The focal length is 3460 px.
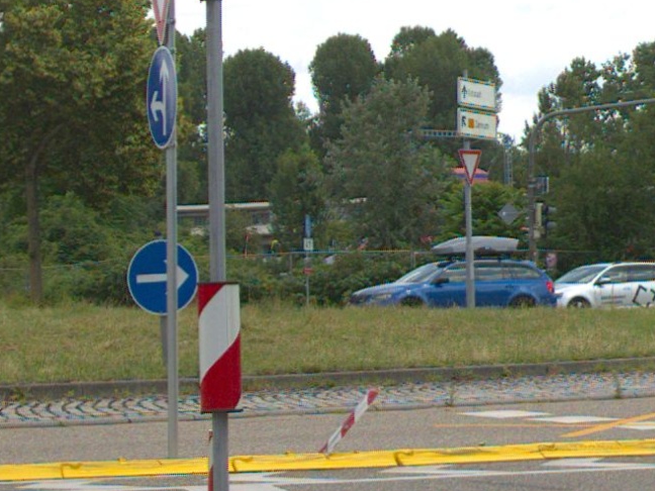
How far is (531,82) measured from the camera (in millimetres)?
70933

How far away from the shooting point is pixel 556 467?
800 inches

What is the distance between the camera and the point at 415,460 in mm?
20088

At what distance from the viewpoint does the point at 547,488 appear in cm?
1887

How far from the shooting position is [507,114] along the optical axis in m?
70.0

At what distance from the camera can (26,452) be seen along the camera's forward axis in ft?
70.7
